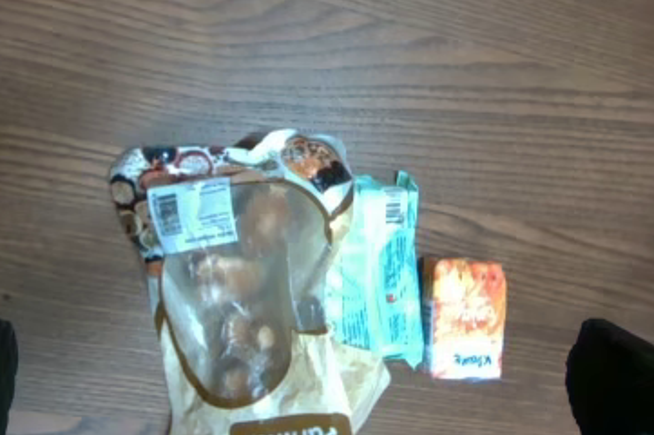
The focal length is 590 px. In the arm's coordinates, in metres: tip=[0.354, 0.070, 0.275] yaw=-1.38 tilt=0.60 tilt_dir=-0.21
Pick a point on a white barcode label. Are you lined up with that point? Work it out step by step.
White barcode label: at (189, 207)
Going straight down, the gripper lands at: (170, 233)
Gap right in the picture ≈ 0.010 m
Gap up in the picture ≈ 0.014 m
Picture right, in the arm's axes = (cos(yaw), sin(yaw)) = (cos(-1.38), sin(-1.38)) = (0.190, -0.982)
Picture up, in the arm's axes = (-sin(yaw), cos(yaw)) = (0.982, 0.190)
Move = gap right × picture right + gap up × picture up = 0.010 × (0.190, -0.982) + 0.014 × (0.982, 0.190) = (0.016, -0.007) m
Target = tip + move = (0.354, 0.070) + (0.016, -0.007) = (0.370, 0.063) m
Length of the move = √(0.016² + (-0.007)²) = 0.017 m
Lined up (within 0.02 m)? 0.017 < 0.02, so yes
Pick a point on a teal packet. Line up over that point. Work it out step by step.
Teal packet: at (370, 285)
Going straight down, the gripper lands at: (170, 233)
Gap right in the picture ≈ 0.126 m
Gap up in the picture ≈ -0.034 m
Picture right, in the arm's axes = (cos(yaw), sin(yaw)) = (cos(-1.38), sin(-1.38)) = (0.190, -0.982)
Picture up, in the arm's axes = (-sin(yaw), cos(yaw)) = (0.982, 0.190)
Move = gap right × picture right + gap up × picture up = 0.126 × (0.190, -0.982) + (-0.034) × (0.982, 0.190) = (-0.009, -0.130) m
Target = tip + move = (0.354, 0.070) + (-0.009, -0.130) = (0.345, -0.060) m
Length of the move = √((-0.009)² + (-0.130)²) = 0.130 m
Lined up already (within 0.02 m)? 0.130 ≥ 0.02, so no
